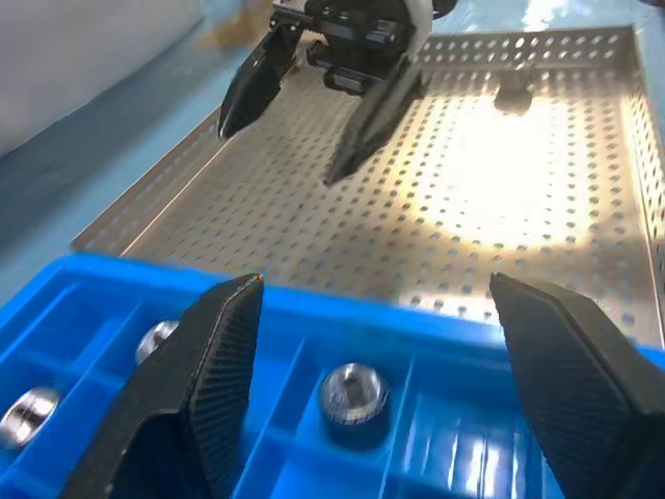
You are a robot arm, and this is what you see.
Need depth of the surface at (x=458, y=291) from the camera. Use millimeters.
Maybe 256 mm.
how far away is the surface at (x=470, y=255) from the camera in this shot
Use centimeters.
27.6 cm or so.
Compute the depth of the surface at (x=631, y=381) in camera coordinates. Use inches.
Close to 2.4 in.
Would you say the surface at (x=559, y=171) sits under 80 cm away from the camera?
yes
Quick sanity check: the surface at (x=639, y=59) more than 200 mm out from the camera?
yes
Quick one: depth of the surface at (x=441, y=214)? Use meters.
About 0.311 m.
